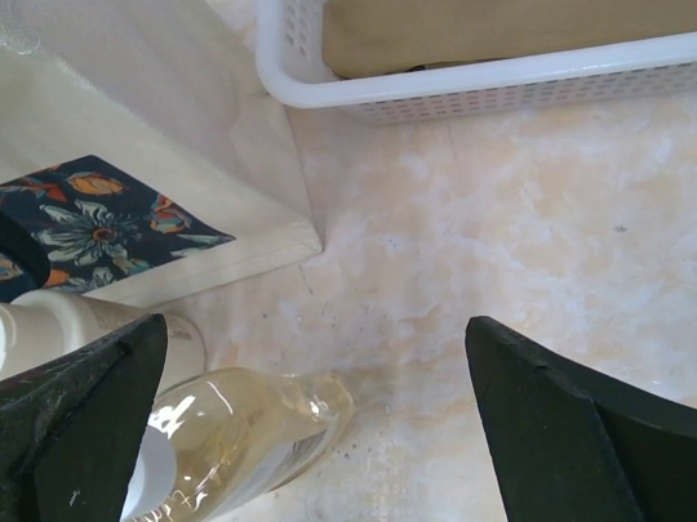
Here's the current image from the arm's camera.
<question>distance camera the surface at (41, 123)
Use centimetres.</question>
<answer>About 16.6 cm</answer>
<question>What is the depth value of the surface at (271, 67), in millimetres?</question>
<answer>About 275 mm</answer>
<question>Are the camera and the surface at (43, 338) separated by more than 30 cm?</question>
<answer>No</answer>
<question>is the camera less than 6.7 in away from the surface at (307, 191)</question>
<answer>No</answer>
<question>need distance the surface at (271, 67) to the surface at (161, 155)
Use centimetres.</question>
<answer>About 10.1 cm</answer>
